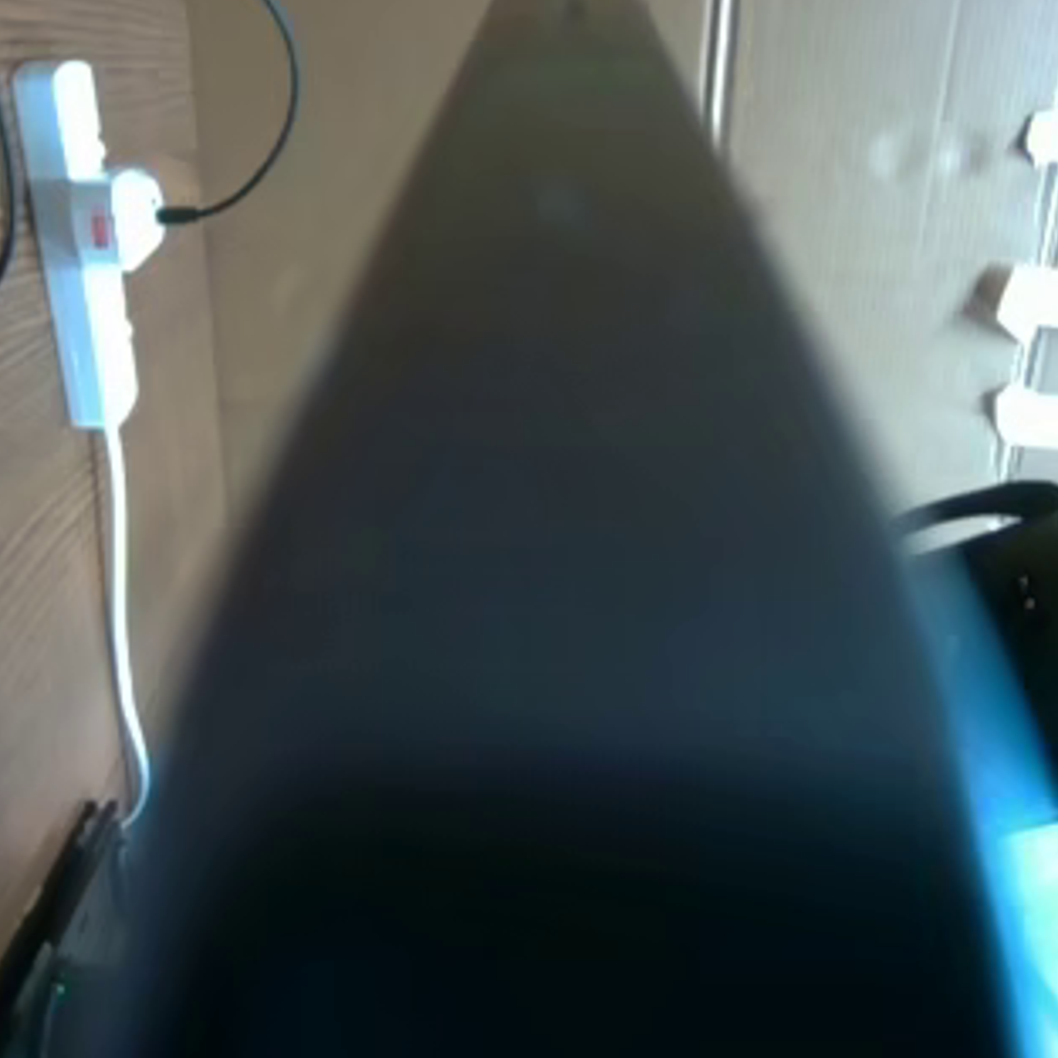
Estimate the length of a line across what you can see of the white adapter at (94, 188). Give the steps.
Actual span ≈ 20.4 cm
Edge pixels: (74, 63), (130, 410)
Span in the image = √((130 − 74)² + (410 − 63)²) = 351 px
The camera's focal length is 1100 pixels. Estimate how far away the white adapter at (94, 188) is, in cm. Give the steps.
Depth = focal length × actual span ÷ span in the image = 1100 × 20.4 ÷ 351 = 63.9 cm
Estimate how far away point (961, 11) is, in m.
0.909
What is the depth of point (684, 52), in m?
0.926
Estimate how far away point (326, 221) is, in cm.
97.9
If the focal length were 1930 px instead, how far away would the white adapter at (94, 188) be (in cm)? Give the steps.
Depth = focal length × actual span ÷ span in the image = 1930 × 20.4 ÷ 351 = 112.2 cm
